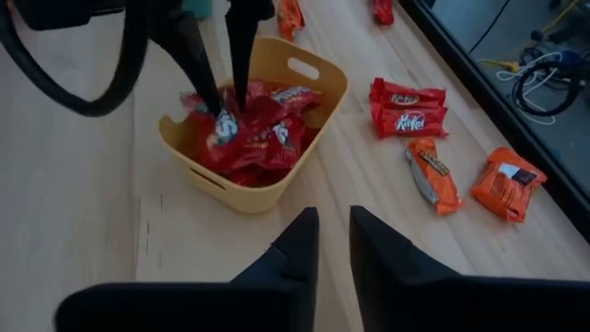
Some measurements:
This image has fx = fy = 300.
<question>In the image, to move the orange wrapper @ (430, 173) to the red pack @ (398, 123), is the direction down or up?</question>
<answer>up</answer>
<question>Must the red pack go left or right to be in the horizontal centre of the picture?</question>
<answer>left</answer>
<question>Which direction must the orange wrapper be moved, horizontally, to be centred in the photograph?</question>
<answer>left</answer>
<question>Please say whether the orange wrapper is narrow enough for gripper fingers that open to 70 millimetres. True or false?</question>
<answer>true</answer>
